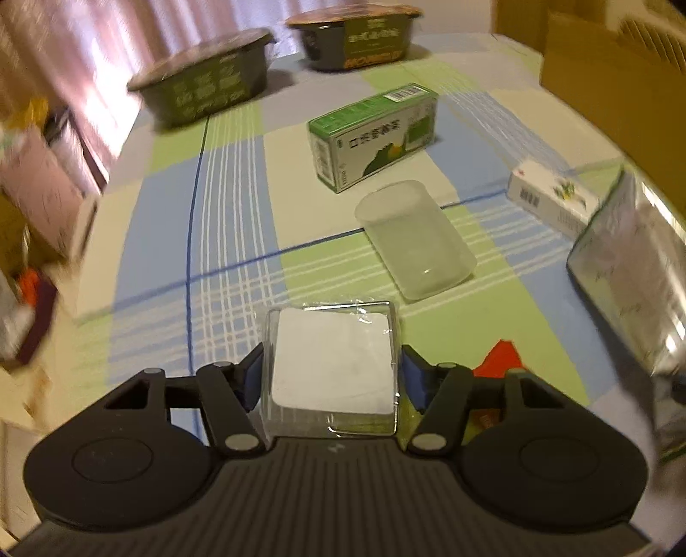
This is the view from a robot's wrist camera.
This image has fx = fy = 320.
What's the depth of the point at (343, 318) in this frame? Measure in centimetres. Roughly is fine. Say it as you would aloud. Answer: fourteen centimetres
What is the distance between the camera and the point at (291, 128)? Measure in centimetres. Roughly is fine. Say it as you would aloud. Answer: thirty-two centimetres
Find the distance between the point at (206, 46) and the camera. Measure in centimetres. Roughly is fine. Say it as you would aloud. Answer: thirty-three centimetres
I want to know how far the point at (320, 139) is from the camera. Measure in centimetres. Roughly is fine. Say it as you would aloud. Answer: twenty-two centimetres
